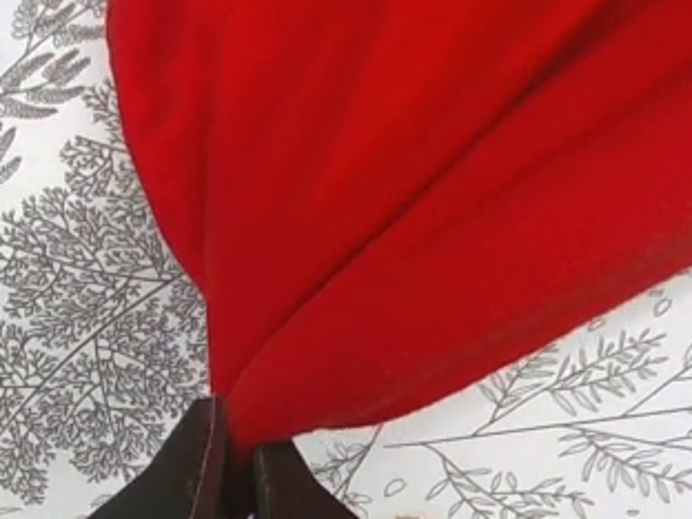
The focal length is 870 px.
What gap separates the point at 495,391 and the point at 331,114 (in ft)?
0.29

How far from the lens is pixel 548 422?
0.24m

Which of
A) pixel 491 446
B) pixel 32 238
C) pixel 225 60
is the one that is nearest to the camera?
pixel 225 60

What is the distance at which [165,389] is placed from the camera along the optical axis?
0.24m

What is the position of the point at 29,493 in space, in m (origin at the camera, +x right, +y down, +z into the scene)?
(-0.094, 0.070, 0.247)

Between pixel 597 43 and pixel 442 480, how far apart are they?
0.12 m

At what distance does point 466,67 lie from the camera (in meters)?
0.21

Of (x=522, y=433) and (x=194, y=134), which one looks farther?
(x=522, y=433)

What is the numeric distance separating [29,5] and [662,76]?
0.488 feet

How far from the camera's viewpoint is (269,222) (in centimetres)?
20.4

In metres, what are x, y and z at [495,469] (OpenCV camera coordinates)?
(0.042, 0.059, 0.248)

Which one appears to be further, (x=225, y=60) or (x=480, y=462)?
(x=480, y=462)

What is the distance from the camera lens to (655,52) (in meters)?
0.21

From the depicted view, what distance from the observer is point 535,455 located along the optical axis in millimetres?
247

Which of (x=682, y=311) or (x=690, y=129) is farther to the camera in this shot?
(x=682, y=311)

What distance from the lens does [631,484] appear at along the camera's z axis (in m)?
0.25

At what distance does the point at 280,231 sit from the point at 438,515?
0.336 ft

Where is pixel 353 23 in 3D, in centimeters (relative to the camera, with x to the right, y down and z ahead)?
(0.1, -5.4, 20.4)

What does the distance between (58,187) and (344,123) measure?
7.6 centimetres

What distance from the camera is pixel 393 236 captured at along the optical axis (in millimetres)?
205

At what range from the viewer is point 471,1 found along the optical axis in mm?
207

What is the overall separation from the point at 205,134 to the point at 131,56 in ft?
0.08

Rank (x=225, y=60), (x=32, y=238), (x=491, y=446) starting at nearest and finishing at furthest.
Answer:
1. (x=225, y=60)
2. (x=32, y=238)
3. (x=491, y=446)
